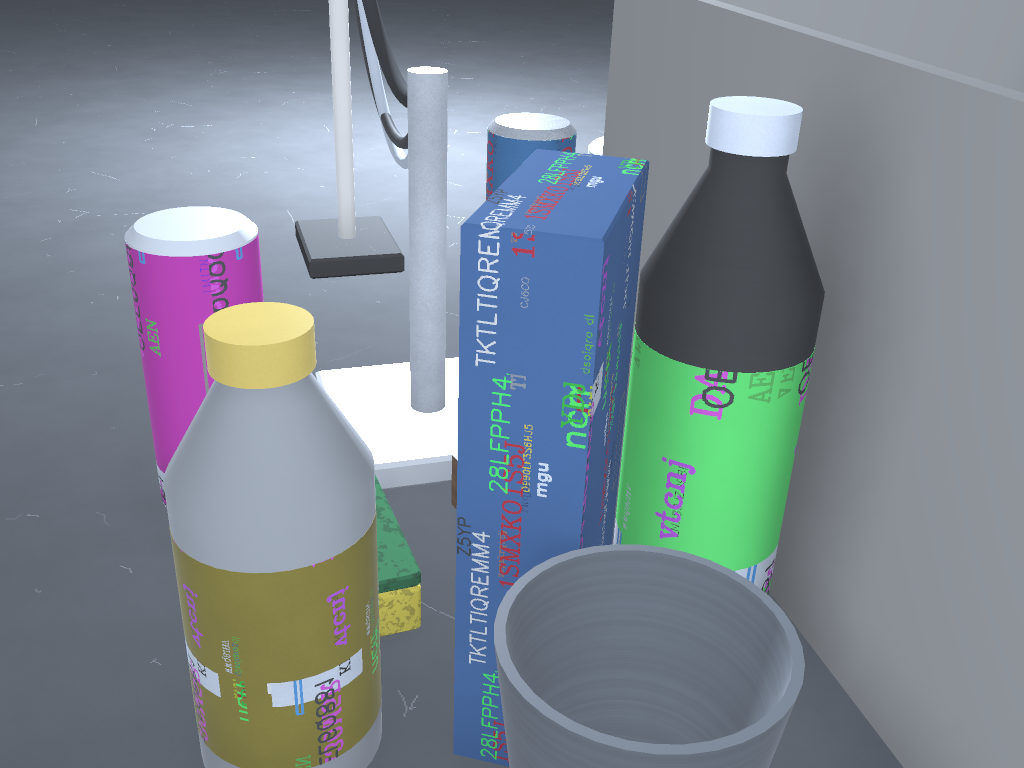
[request] For the spot at (x=878, y=81) and the box at pixel (x=538, y=394), whose distance to the camera is larger?
[reply] spot at (x=878, y=81)
[request] How far back from the lens is the spot at (x=201, y=468) (inches)? No need to be exact.
[reply] 11
[request] Looking at this photo, would you say the spot at (x=397, y=400) is nearer to the camera than the bottle at pixel (x=276, y=554)? True or false?
[reply] False.
